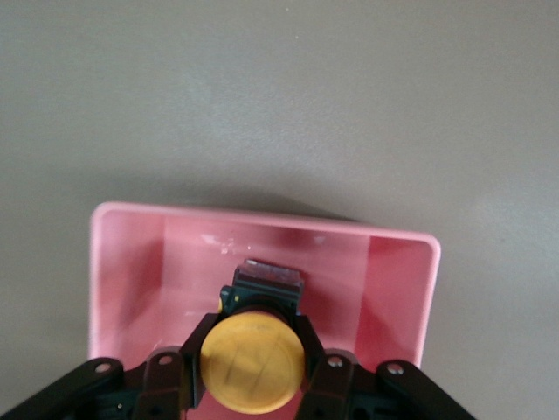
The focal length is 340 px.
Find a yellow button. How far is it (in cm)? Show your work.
Pixel: (253, 354)
Opposite edges: (200, 363), (304, 363)
Span in the image = 304 - 200 = 104 px
Physical span ≈ 3.8 cm
Distance from the camera = focal length × physical span / span in the image = 340 × 3.8 / 104 = 12.4 cm
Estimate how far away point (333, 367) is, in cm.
11.3
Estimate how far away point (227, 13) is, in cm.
19.2
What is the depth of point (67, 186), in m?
0.200
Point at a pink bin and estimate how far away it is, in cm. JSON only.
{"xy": [163, 262], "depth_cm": 20.6}
